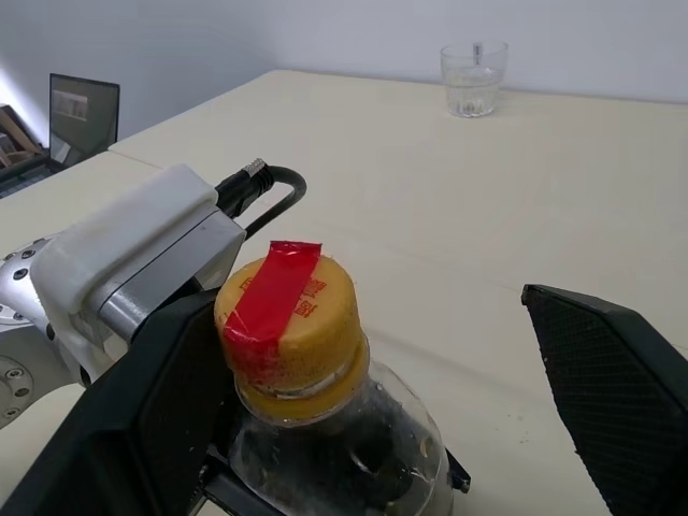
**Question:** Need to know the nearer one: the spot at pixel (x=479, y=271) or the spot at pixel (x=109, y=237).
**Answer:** Checking the spot at pixel (x=479, y=271) against the spot at pixel (x=109, y=237), the one with less depth is the spot at pixel (x=109, y=237).

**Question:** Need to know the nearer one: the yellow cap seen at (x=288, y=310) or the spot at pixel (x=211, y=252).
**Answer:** Checking the yellow cap seen at (x=288, y=310) against the spot at pixel (x=211, y=252), the one with less depth is the yellow cap seen at (x=288, y=310).

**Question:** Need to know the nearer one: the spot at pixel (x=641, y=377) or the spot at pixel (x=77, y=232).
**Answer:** Checking the spot at pixel (x=641, y=377) against the spot at pixel (x=77, y=232), the one with less depth is the spot at pixel (x=641, y=377).

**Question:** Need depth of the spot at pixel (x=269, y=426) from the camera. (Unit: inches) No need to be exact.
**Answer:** Relative to the camera, the spot at pixel (x=269, y=426) sits at a depth of 4 inches.

